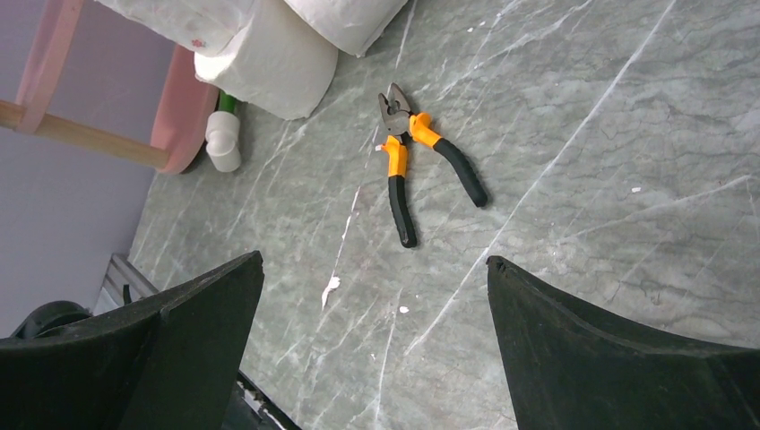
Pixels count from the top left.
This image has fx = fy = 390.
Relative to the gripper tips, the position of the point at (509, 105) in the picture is higher.
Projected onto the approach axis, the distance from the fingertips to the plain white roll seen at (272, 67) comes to 26 centimetres.
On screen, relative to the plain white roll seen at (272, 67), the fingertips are lower.
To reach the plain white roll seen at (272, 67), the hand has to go left.
